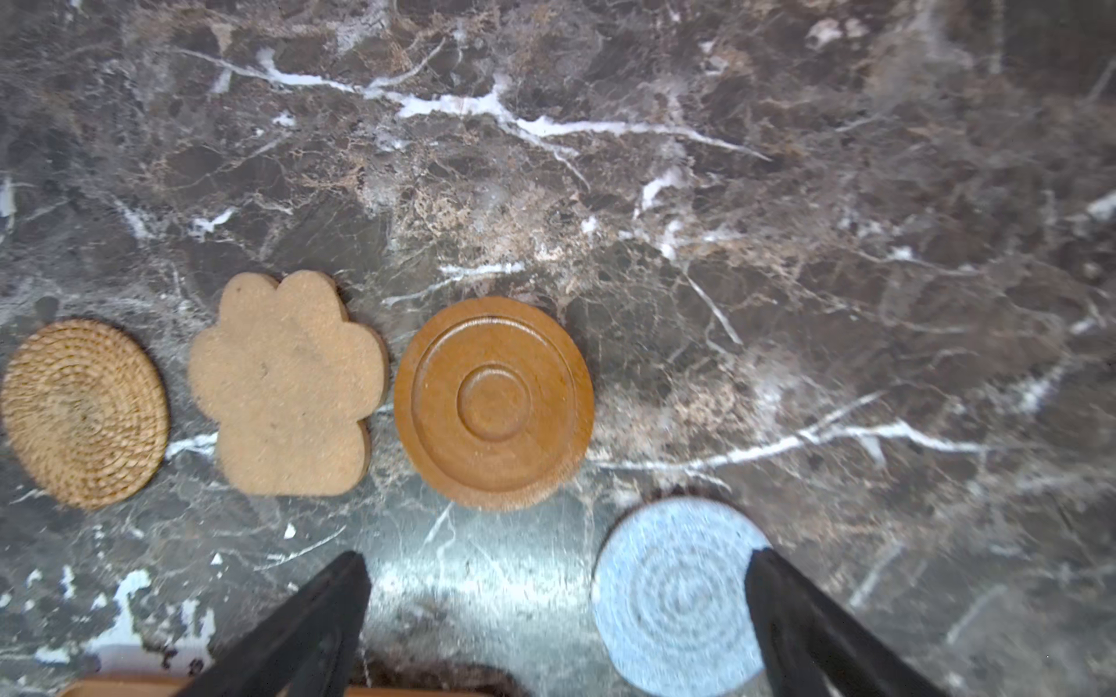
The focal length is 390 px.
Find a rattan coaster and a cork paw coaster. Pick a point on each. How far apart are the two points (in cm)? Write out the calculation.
Rattan coaster: at (106, 434), depth ≈ 23.5 cm
Cork paw coaster: at (288, 369), depth ≈ 22.1 cm
Offset in the image plane ≈ 12.5 cm
Depth offset = 23.5 − 22.1 = 1.4 cm
Distance = √(offset in the image plane² + depth offset²) = √(12.5² + 1.4²) = 12.6 cm
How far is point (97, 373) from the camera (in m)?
0.232
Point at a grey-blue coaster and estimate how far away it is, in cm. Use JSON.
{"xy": [672, 615], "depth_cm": 21.5}
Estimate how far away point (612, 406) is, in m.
0.215
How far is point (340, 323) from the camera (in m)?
0.217
